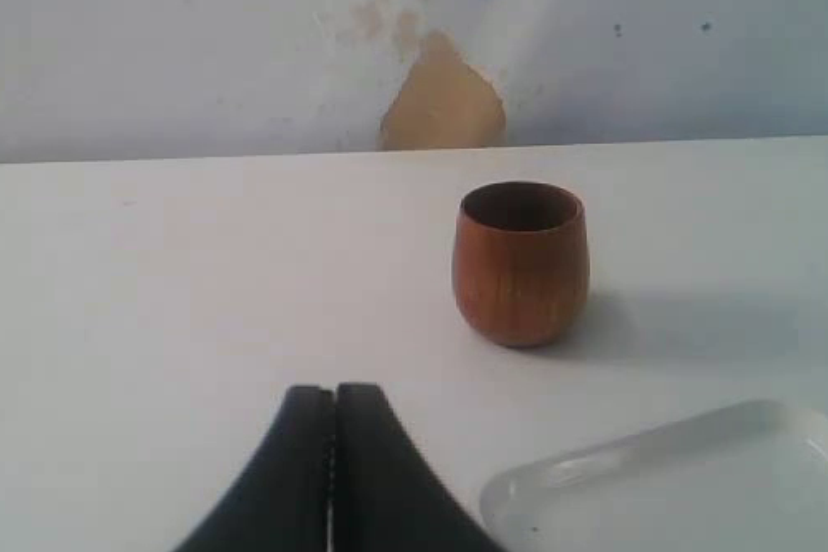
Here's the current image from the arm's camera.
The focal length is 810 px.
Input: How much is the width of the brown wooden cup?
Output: For the brown wooden cup, the width is 7.0 cm.
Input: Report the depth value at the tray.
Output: Relative to the camera, the tray sits at a depth of 34.1 cm.
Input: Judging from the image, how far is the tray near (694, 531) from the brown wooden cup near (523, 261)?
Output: The distance of the tray near (694, 531) from the brown wooden cup near (523, 261) is about 14.0 cm.
